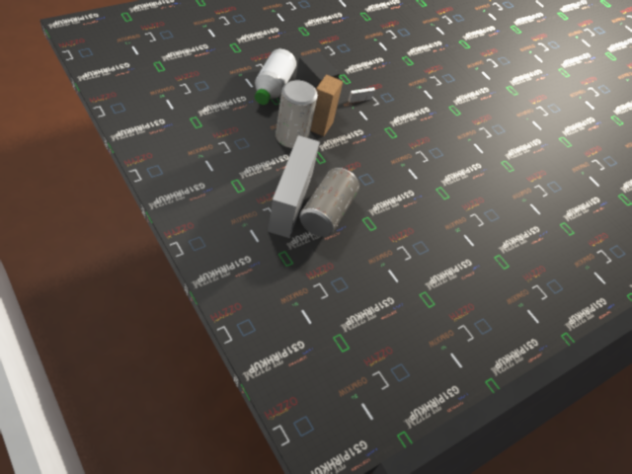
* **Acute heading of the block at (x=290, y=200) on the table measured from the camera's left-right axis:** 76°
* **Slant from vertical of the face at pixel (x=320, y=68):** 90°
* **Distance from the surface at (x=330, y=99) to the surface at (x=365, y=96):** 18 cm
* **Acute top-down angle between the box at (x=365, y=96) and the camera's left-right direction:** 21°
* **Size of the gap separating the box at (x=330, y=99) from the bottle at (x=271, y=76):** 8 cm
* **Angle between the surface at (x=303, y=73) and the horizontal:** 90°
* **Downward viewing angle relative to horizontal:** 53°
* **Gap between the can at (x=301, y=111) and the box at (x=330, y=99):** 1 cm
